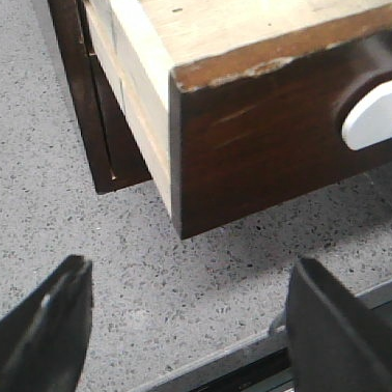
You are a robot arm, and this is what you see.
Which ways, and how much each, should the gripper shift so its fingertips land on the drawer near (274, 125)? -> right by 0.025 m, up by 0.025 m, forward by 0.045 m
